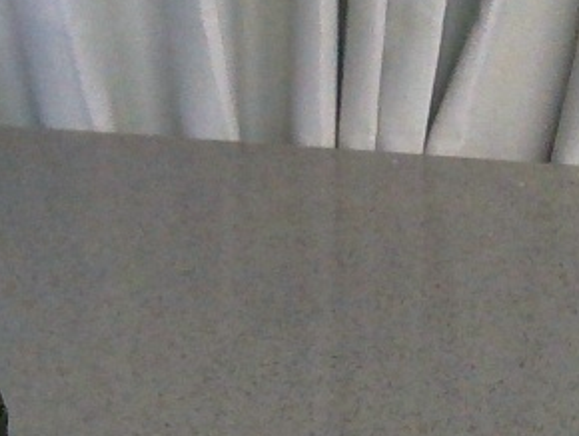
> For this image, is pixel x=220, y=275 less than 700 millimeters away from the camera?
Yes
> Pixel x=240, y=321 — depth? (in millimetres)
493
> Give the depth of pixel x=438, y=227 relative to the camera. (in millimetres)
585
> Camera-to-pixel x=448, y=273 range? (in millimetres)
535
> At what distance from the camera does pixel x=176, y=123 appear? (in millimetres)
730
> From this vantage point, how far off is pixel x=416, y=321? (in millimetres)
490
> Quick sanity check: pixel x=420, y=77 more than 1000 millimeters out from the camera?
No
